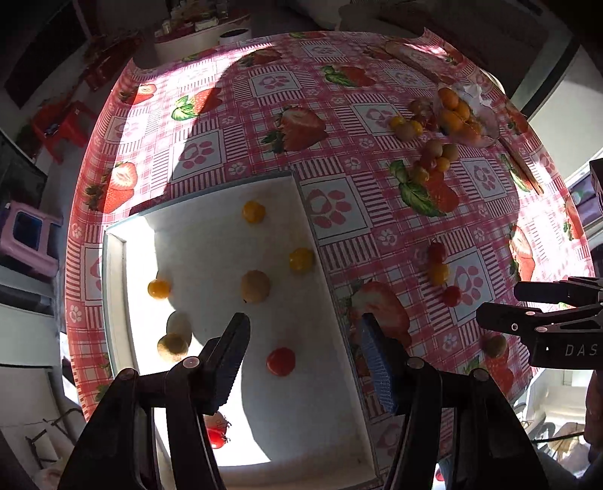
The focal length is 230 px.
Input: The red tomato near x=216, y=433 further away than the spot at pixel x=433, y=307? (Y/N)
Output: N.
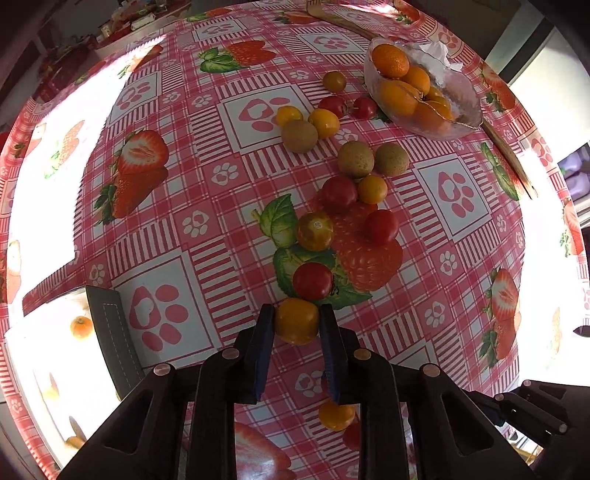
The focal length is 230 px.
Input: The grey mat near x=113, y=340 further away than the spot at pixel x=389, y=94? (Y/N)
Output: N.
